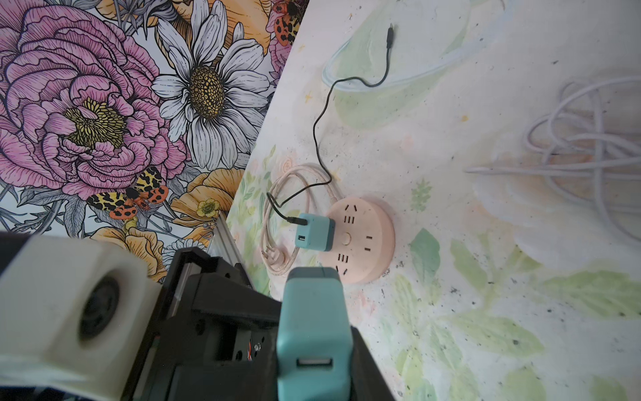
Input: gripper pushed 300 mm where it points... still short of the round pink power strip at pixel (x=358, y=239)? Yes or no?
Output: No
Input: What's the lateral misalignment of the round pink power strip at pixel (x=358, y=239) relative to the jaws (millimetres)?
Output: 50 mm to the right
